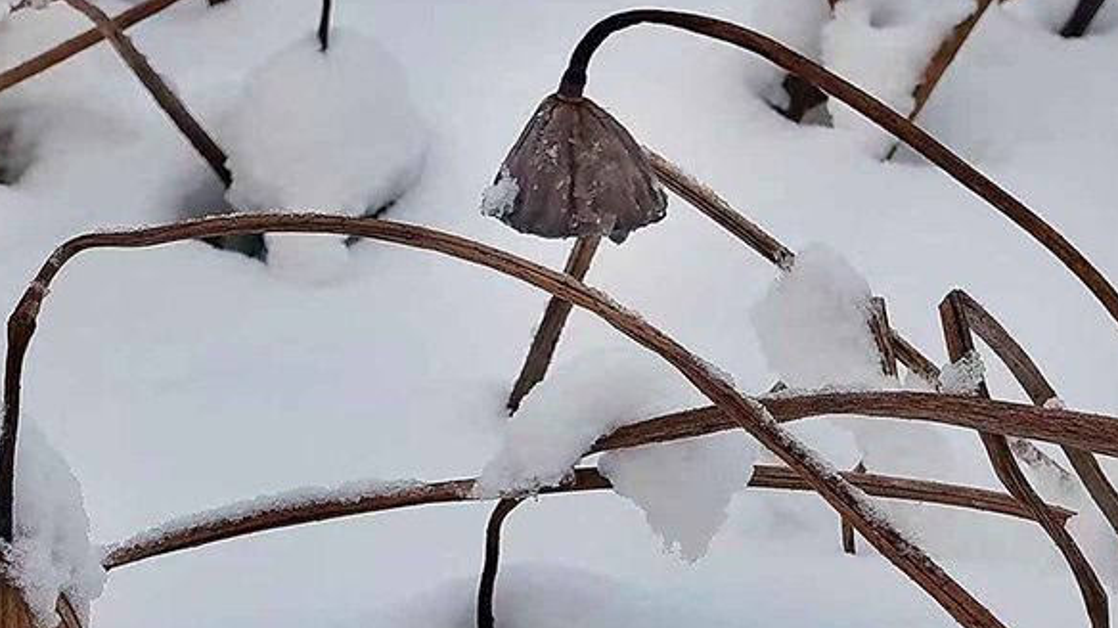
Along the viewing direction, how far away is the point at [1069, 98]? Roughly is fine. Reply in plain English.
The camera is 7 ft from the point at [1069, 98].
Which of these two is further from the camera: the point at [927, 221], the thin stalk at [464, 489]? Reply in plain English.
The point at [927, 221] is deeper.
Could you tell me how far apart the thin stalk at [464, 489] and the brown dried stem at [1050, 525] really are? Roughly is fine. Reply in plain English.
That's roughly 1 ft.
